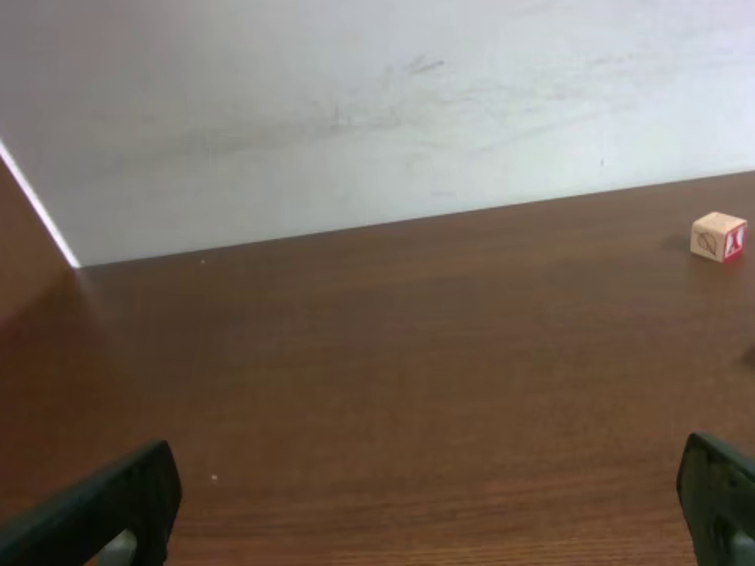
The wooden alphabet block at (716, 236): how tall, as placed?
3.0 cm

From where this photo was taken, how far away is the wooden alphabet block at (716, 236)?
43.0 cm

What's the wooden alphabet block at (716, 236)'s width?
4.3 cm

